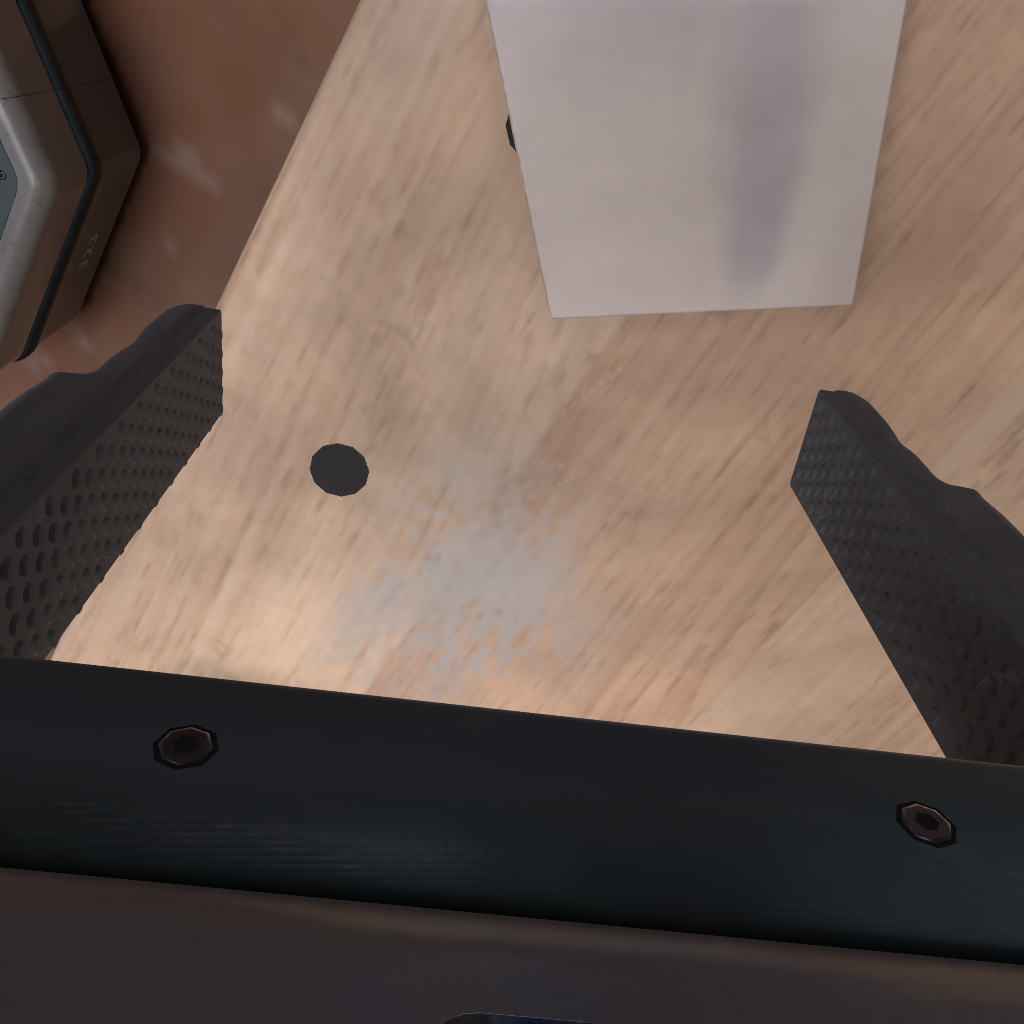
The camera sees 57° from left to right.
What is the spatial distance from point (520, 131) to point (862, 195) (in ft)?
0.302

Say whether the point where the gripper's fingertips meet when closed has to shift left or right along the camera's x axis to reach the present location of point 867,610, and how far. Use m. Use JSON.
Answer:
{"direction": "right", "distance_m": 0.063}

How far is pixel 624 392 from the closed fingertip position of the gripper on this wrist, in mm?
85

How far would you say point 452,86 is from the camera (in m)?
0.244

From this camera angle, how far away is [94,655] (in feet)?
1.104

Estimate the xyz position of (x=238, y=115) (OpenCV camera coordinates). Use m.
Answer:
(-0.311, -0.451, 1.066)

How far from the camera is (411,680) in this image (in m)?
0.339

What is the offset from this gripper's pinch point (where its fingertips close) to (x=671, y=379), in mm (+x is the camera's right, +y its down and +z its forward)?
(47, -15, 76)

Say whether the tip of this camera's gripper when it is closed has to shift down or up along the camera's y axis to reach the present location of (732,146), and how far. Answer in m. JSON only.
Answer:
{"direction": "up", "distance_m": 0.070}

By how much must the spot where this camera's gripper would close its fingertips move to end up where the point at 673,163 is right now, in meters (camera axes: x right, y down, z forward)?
(0.041, -0.067, 0.038)

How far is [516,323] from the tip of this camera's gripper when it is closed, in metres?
0.075

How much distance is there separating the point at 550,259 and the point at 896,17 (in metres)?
0.102

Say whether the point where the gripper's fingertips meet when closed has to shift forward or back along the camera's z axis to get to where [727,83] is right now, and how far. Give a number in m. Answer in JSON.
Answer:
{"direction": "forward", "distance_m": 0.029}

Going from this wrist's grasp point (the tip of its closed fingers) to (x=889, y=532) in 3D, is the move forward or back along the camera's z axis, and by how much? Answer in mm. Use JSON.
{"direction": "back", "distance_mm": 43}

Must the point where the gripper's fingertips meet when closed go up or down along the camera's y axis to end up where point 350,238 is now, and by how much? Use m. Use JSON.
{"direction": "up", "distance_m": 0.052}

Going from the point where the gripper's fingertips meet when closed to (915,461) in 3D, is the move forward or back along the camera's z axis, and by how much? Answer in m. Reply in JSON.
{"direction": "back", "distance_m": 0.033}

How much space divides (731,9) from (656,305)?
0.244 ft

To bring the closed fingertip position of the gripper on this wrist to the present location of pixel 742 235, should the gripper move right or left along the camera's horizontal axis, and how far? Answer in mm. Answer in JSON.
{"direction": "right", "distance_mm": 61}

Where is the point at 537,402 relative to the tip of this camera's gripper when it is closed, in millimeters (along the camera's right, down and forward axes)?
(6, -9, 80)

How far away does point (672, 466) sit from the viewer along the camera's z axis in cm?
29.7
